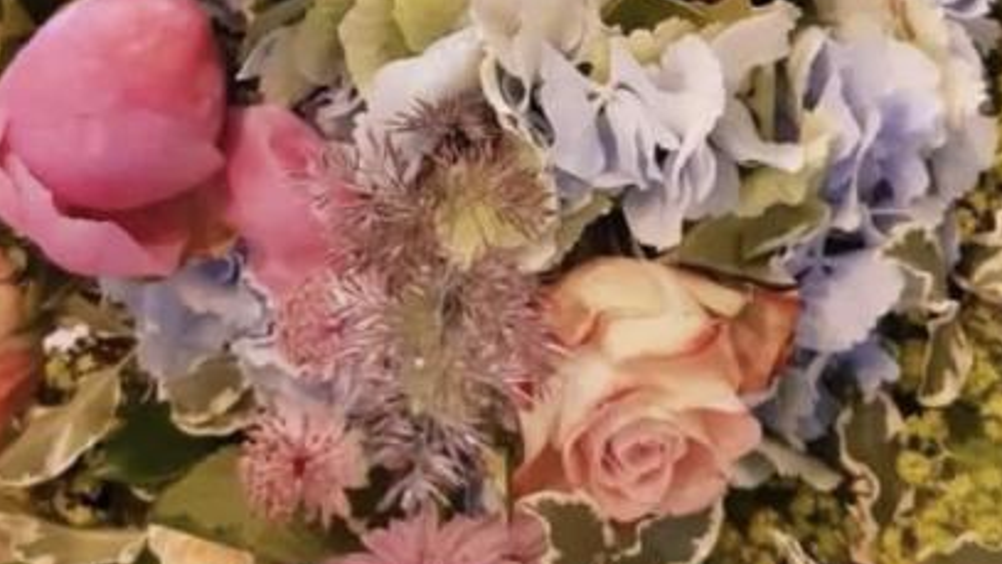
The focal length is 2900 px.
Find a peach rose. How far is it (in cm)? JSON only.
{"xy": [653, 385], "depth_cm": 57.2}
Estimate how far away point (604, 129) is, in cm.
57.2
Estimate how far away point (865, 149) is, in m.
0.588
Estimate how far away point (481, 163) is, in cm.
56.8
